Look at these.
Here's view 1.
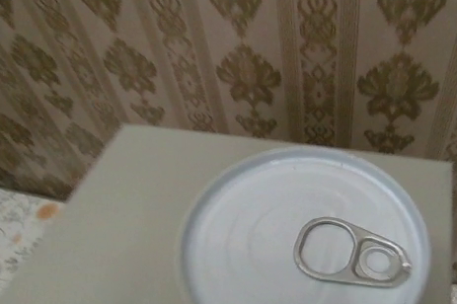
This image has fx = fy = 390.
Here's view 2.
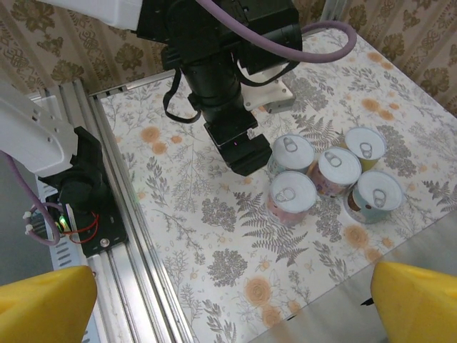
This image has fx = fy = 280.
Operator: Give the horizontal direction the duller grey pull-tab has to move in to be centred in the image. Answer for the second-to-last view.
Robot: left
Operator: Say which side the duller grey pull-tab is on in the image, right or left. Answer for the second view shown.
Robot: right
